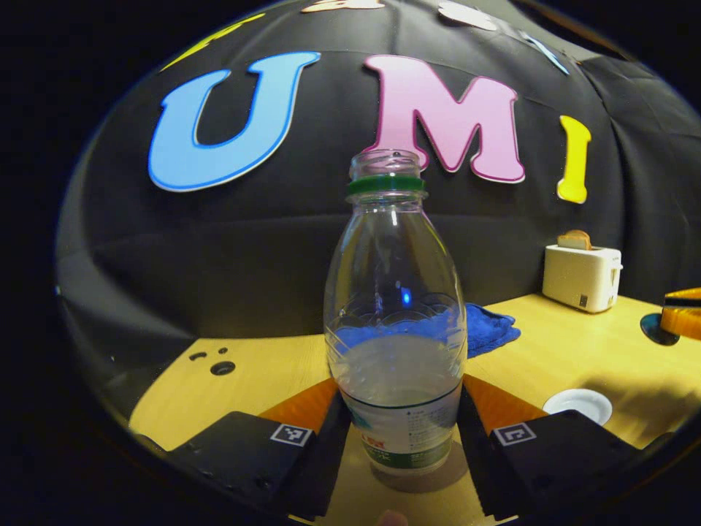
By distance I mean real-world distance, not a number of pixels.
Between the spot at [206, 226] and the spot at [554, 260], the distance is 77.5 cm.
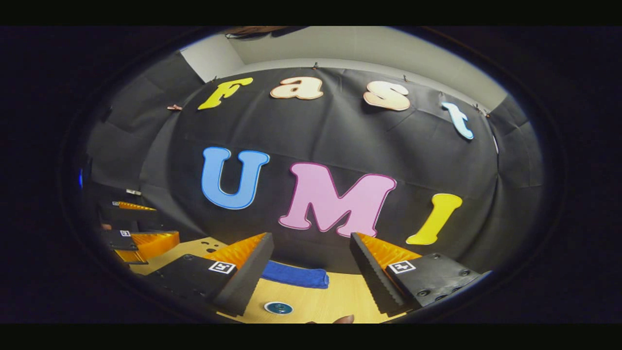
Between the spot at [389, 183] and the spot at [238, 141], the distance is 61.7 cm.
